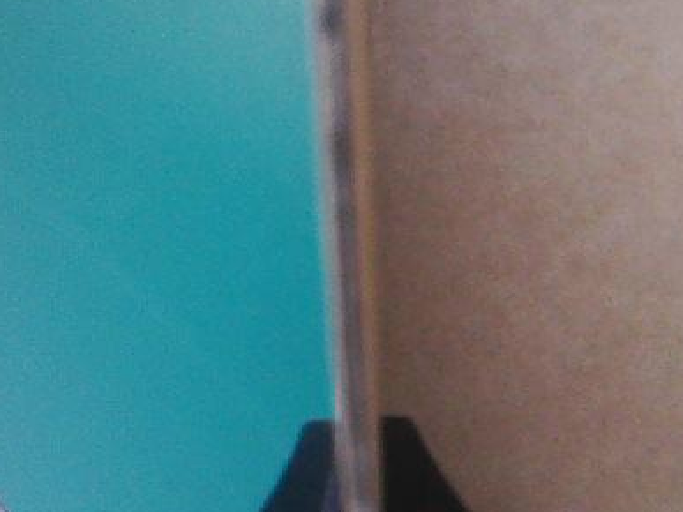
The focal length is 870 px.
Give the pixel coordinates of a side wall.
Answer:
(346, 140)

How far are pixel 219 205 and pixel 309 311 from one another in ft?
0.16

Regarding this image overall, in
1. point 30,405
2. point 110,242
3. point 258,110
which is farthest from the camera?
point 30,405

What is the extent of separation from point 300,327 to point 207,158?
67 millimetres

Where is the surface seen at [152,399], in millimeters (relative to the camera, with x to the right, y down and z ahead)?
(-77, 59, 359)

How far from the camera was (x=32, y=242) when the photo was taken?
1.213 feet

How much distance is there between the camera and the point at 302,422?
0.32 m

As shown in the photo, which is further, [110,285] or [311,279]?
[110,285]

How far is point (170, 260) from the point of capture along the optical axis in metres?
0.33

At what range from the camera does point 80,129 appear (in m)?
0.33

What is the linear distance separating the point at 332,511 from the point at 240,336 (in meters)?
0.23

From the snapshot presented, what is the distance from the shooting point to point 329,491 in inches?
3.75

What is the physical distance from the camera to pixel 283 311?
0.30 meters

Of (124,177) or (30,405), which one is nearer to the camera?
(124,177)

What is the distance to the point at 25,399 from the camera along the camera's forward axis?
40.9 centimetres

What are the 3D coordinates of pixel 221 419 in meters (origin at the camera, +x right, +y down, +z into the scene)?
(-0.046, 0.063, 0.339)

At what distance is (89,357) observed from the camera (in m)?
0.37

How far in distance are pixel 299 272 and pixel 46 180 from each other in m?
0.12
